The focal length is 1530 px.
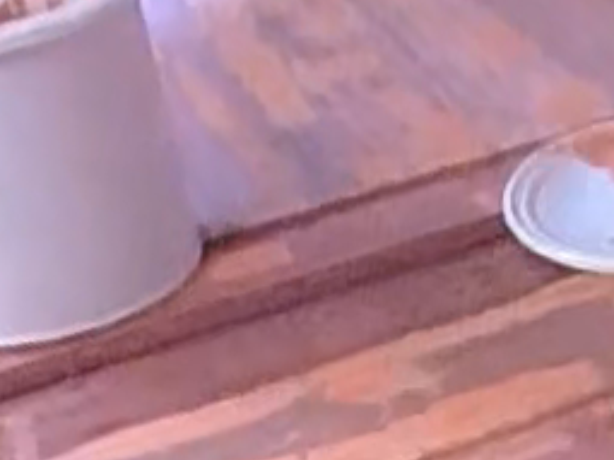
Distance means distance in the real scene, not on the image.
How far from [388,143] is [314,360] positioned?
0.971 feet

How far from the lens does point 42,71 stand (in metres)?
0.948

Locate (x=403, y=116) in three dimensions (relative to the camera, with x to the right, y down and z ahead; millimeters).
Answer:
(74, -88, 1194)

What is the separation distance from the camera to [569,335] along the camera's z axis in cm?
85.5

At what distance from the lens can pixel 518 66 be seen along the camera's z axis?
134.7 centimetres

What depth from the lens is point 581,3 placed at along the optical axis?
1363 mm

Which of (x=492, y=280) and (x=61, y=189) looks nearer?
(x=492, y=280)

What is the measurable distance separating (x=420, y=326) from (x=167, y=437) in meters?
0.174

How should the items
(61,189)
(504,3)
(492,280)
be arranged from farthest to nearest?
1. (504,3)
2. (61,189)
3. (492,280)

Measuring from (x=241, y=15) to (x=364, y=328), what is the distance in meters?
0.618

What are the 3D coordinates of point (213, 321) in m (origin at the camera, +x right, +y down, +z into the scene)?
(-0.057, 0.056, 0.963)

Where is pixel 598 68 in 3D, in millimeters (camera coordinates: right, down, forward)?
(256, -143, 1337)

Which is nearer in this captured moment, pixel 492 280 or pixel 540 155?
pixel 492 280

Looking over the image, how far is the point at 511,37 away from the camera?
1.360m

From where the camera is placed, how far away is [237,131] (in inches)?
46.94

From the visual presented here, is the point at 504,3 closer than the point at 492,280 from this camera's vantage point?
No

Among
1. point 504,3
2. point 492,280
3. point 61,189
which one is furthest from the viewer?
point 504,3

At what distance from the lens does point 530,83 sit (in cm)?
134.2

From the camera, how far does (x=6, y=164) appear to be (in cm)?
99.4

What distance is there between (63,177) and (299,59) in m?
0.439

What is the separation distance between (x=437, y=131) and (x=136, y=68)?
0.276 m

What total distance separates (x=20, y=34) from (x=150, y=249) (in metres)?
0.190

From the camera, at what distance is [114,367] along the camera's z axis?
0.932 meters
